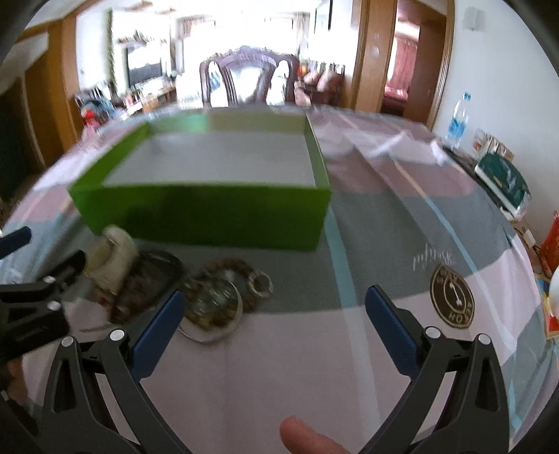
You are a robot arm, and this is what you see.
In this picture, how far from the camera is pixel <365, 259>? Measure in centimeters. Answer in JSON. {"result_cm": 20.1}
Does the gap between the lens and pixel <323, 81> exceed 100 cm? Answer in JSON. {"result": true}
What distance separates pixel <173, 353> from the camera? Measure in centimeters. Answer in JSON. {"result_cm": 12.8}
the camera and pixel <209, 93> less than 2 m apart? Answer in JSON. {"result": true}
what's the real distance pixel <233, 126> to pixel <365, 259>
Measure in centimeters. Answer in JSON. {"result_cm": 26.9}
